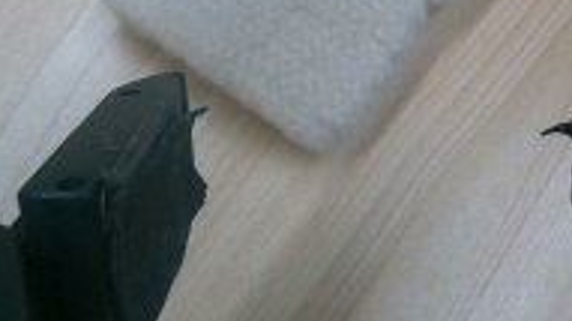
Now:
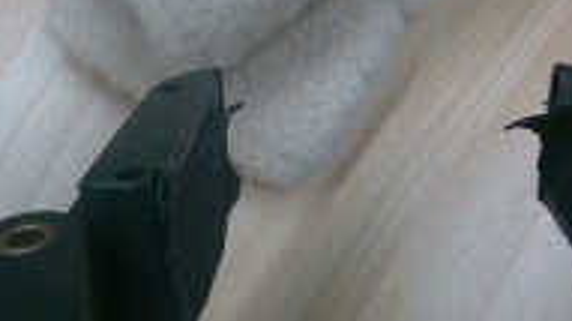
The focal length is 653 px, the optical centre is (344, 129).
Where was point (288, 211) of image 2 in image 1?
[318, 175]
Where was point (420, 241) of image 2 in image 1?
[436, 209]
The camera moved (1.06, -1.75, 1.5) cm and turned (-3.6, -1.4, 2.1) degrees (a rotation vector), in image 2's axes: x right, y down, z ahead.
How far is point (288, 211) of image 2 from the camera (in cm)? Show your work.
In image 1: (318, 175)
Lens distortion: small
With the camera's turn undone = (318, 175) rotated by (3.6, 1.4, -2.1) degrees = (335, 135)
Disparity in y = 135 - 211 = -76 px
Pixels from centre = 135 - 129 = 6 px
Depth = (focal length · move down - pixels from centre · move ahead) / disparity = (653 · (-1.75) - 6 · 1.5) / (-76) = (-1142.75 - 9) / (-76) = -1151.75 / (-76) = 15.2 cm
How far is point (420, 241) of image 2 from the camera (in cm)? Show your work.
In image 1: (436, 209)
Lens distortion: small
With the camera's turn undone = (436, 209) rotated by (3.6, 1.4, -2.1) degrees = (454, 164)
Disparity in y = 164 - 241 = -77 px
Pixels from centre = 164 - 129 = 35 px
Depth = (focal length · move down - pixels from centre · move ahead) / disparity = (653 · (-1.75) - 35 · 1.5) / (-77) = (-1142.75 - 52.5) / (-77) = -1195.25 / (-77) = 15.5 cm
